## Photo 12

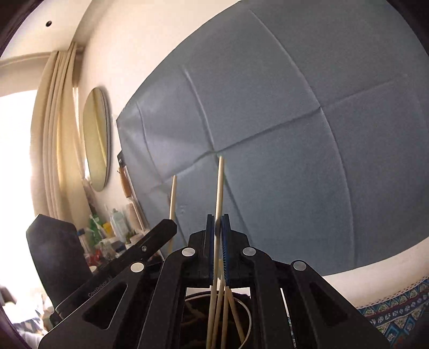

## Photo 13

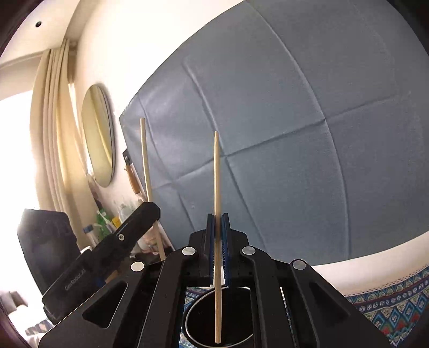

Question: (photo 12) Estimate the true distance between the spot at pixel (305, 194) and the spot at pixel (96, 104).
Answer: About 927mm apart.

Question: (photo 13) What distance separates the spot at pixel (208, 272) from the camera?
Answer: Close to 69mm.

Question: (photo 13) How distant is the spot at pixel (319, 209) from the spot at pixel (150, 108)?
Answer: It comes to 492mm.

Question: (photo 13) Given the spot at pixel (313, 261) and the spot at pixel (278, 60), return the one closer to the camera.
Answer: The spot at pixel (278, 60), by the look of it.

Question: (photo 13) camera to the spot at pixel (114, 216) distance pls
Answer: Roughly 839mm.

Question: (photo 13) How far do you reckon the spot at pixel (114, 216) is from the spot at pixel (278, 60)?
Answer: Looks like 1034mm.

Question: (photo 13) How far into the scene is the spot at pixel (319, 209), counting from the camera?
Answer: I'd say 258mm.

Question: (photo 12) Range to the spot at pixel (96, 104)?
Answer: About 615mm.

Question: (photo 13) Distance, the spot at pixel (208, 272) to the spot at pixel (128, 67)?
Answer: approx 642mm

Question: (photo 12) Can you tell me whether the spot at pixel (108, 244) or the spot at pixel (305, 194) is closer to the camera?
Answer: The spot at pixel (305, 194) is nearer the lens.

